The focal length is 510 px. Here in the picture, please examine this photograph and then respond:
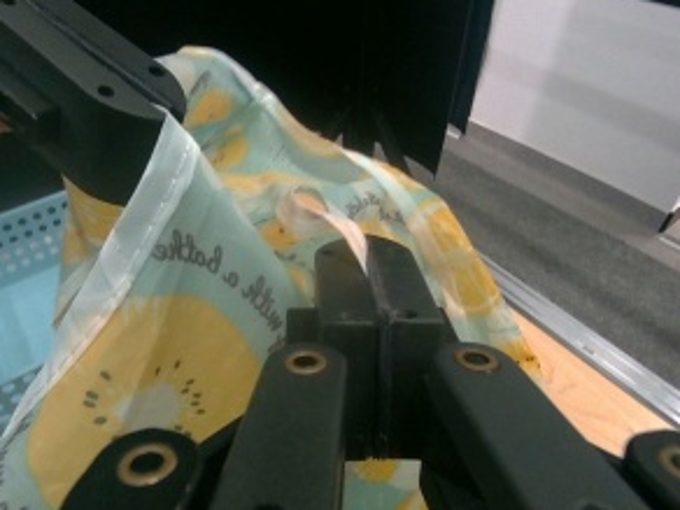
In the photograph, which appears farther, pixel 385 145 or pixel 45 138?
pixel 385 145

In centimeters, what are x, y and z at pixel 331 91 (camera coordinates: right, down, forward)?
(-2.6, -49.1, 152.1)

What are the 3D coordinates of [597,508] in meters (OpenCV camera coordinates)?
(0.023, 0.023, 0.047)

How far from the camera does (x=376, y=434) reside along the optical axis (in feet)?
0.262

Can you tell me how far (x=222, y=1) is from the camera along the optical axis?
1.083m

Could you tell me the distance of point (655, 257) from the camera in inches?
60.84

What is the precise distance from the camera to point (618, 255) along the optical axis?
1548mm

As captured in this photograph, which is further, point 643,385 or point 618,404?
point 643,385

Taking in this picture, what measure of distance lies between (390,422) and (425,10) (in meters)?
1.343

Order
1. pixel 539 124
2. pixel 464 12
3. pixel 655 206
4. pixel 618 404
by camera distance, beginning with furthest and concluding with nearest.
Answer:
pixel 539 124 → pixel 655 206 → pixel 464 12 → pixel 618 404

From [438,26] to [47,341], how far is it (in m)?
1.128

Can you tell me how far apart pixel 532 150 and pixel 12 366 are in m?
1.774

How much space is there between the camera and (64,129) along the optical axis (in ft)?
0.290

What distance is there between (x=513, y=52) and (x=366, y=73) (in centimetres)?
55.6

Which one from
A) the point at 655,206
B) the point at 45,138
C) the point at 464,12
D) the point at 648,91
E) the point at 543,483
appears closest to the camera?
the point at 543,483

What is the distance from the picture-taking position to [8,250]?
0.506m

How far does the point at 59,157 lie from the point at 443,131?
4.640 ft

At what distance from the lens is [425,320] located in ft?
0.257

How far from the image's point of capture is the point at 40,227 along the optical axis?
0.517 m

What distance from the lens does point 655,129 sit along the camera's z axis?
4.933ft

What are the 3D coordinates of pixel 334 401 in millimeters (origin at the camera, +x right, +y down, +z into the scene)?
(-1, 18, 62)

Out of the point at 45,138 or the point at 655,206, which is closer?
the point at 45,138

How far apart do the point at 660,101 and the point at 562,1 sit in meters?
0.407
